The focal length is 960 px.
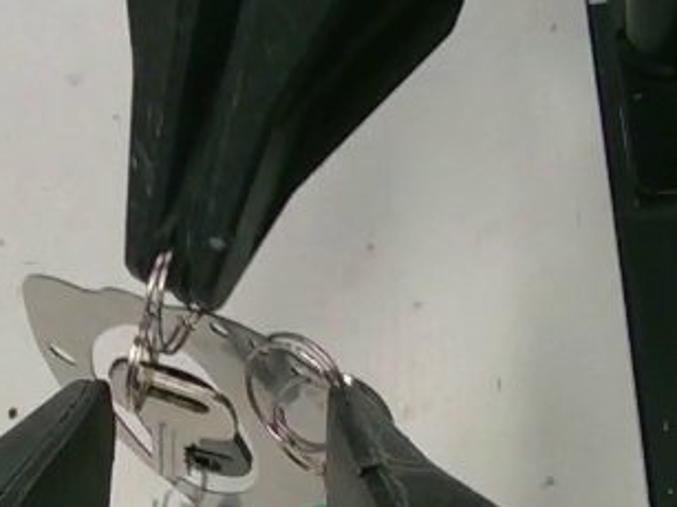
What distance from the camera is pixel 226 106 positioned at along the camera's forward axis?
0.152 m

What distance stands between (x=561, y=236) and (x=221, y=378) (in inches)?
12.91

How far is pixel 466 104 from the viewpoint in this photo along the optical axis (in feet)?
1.758

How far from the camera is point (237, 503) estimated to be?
19.3 cm

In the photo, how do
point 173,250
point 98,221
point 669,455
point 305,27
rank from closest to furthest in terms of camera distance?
point 305,27 < point 173,250 < point 669,455 < point 98,221

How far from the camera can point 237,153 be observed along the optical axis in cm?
15.3

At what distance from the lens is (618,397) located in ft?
1.377

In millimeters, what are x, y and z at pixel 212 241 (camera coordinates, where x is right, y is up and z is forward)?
(-21, 2, 160)

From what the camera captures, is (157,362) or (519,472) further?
(519,472)

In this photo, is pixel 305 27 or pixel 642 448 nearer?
pixel 305 27

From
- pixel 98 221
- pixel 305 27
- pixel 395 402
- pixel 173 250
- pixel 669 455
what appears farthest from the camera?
pixel 98 221

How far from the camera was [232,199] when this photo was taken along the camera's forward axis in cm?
15.6

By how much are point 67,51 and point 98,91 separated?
5.4 centimetres

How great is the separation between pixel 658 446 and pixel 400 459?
32.3 centimetres

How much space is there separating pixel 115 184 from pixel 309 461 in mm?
407

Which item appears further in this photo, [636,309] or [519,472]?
[636,309]

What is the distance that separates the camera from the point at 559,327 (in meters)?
0.445

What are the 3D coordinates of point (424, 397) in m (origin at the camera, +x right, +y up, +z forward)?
(0.038, -0.066, 0.437)

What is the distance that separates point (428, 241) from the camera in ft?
1.599

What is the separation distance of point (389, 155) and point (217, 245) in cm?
37.2

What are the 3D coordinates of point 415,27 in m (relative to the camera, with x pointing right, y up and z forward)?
(0.014, 0.042, 0.181)

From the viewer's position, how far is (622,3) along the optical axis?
1.774 ft

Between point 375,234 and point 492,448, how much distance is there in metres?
0.132
